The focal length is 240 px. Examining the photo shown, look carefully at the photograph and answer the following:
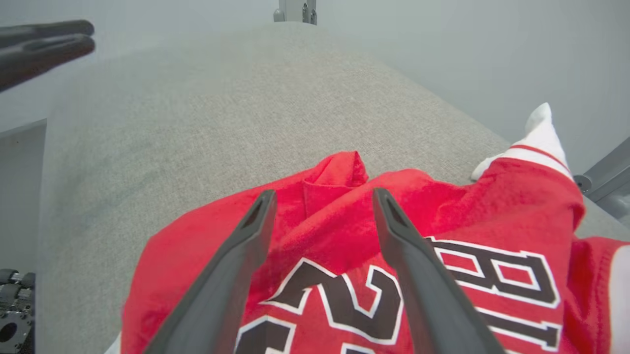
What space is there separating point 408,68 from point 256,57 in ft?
1.593

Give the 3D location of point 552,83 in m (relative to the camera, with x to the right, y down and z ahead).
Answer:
(0.440, -0.173, 0.428)

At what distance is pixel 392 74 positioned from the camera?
0.379m

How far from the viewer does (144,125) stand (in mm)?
275

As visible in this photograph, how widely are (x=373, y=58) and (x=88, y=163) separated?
42.6 centimetres

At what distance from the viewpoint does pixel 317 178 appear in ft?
0.619

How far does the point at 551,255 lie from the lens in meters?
0.120

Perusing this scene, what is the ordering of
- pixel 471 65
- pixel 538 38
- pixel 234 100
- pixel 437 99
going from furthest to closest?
pixel 471 65
pixel 538 38
pixel 437 99
pixel 234 100

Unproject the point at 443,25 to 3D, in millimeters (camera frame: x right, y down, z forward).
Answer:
(301, -356, 558)

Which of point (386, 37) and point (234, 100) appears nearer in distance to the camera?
point (234, 100)

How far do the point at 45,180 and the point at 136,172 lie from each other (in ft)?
0.362

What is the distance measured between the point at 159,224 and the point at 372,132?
8.78 inches

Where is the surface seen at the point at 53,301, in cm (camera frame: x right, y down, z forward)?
(-19.7, 9.4, 16.9)

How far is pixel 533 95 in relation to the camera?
462mm

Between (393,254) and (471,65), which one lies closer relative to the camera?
(393,254)

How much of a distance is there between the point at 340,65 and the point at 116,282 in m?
0.371

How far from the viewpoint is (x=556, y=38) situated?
0.399 metres

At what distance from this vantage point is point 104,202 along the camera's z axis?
217 mm

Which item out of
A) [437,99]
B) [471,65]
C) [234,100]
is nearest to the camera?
[234,100]

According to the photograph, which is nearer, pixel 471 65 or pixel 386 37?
pixel 471 65

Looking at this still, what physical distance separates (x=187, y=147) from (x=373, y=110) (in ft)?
0.709

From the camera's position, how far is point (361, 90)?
32.6cm

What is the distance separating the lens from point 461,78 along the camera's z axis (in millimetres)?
570
